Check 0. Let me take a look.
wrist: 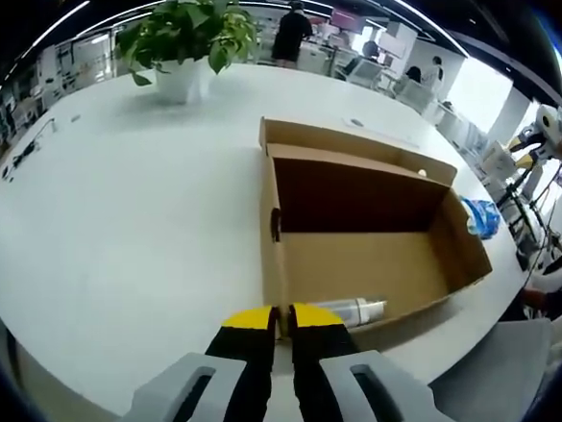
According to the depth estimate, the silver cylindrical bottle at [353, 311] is 16.4 cm from the camera.
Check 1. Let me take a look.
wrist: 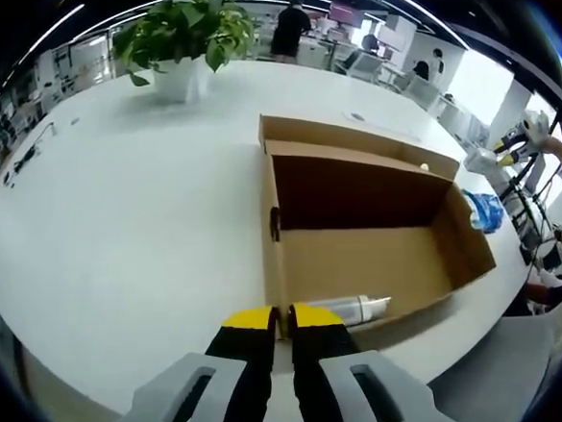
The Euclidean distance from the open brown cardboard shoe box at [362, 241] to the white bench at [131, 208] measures 31.4 cm.
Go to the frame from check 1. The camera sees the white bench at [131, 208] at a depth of 22.5 cm.
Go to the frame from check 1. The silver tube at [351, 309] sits 16.2 cm from the camera.
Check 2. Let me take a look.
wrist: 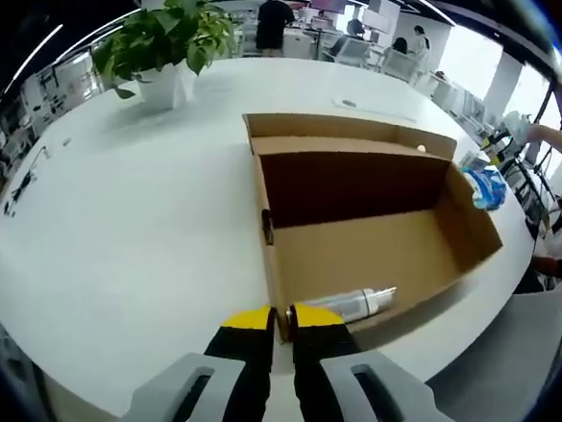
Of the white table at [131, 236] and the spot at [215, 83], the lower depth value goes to the white table at [131, 236].
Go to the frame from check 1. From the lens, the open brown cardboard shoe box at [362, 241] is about 24.5 cm away.
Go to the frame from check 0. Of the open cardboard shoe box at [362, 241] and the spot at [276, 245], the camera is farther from the open cardboard shoe box at [362, 241].
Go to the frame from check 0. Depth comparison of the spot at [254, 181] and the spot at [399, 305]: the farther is the spot at [254, 181].
